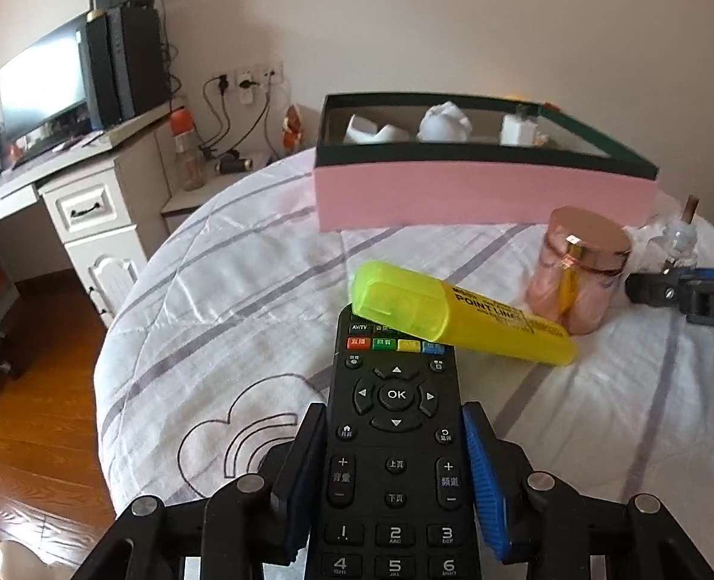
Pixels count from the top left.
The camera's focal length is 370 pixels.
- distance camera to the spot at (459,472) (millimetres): 93
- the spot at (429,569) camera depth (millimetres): 70
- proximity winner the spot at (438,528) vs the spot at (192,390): spot at (438,528)
